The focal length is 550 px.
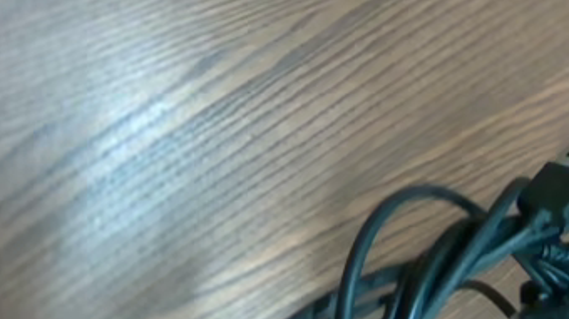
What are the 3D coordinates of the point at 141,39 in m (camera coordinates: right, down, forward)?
(-0.082, -0.069, 0.319)

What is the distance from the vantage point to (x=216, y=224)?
32.4cm

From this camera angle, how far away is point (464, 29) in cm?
40.6

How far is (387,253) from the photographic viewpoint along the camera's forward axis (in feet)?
1.195

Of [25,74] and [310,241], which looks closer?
[25,74]

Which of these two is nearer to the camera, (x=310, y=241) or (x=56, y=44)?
(x=56, y=44)

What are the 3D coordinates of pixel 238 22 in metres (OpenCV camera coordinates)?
(-0.028, -0.085, 0.341)

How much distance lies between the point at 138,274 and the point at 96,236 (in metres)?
0.031

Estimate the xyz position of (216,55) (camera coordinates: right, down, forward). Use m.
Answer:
(-0.041, -0.063, 0.334)

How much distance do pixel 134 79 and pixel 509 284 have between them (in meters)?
0.303

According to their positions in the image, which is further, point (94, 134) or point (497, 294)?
point (497, 294)

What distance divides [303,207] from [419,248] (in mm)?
91

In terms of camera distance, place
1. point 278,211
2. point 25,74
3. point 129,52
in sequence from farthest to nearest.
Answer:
point 278,211
point 129,52
point 25,74

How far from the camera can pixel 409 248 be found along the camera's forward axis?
37.1cm

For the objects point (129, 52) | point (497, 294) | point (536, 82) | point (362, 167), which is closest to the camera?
point (129, 52)

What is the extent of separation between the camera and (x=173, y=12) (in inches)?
12.88

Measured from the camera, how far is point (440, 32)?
0.398 metres

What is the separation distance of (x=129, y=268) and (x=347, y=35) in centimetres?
20.3

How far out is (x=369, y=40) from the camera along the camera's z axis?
37.5 cm

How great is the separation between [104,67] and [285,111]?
0.110 meters

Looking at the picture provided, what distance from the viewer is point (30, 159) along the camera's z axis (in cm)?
29.2

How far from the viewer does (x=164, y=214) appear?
0.313 meters

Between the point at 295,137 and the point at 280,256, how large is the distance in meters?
0.075
